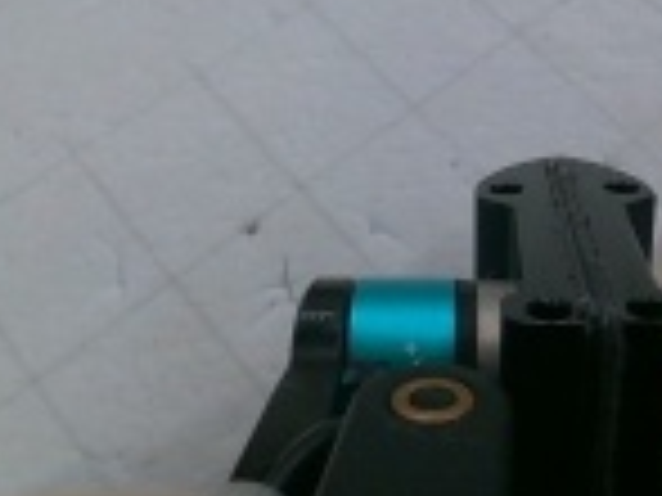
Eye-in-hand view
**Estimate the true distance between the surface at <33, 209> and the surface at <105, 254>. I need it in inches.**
0.5in.

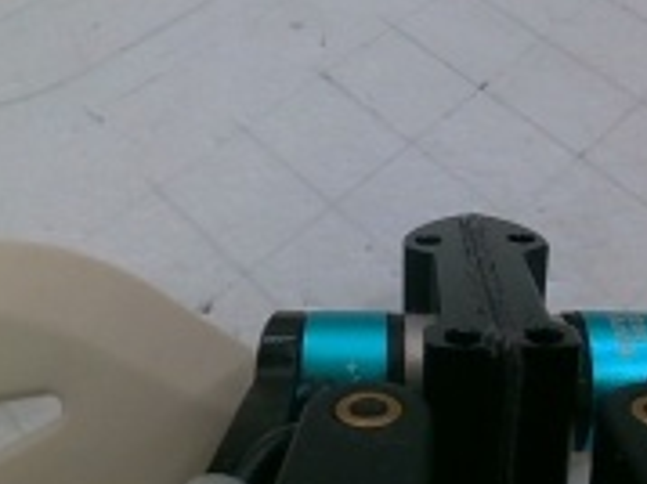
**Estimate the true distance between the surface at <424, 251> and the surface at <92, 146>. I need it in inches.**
3.2in.

